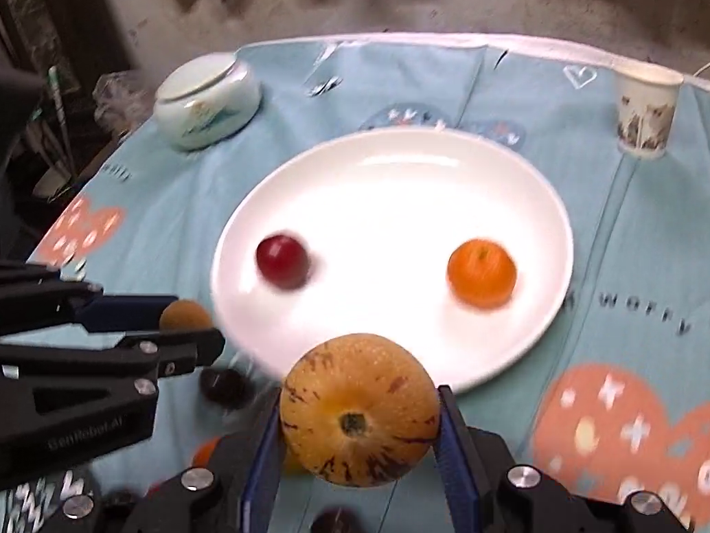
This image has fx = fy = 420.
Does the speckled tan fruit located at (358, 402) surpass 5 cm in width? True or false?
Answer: False
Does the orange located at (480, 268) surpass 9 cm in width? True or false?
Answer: False
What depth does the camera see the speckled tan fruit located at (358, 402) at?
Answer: 9.6 cm
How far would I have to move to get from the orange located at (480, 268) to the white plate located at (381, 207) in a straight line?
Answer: 12.1 cm
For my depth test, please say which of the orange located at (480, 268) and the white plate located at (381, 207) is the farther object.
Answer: The white plate
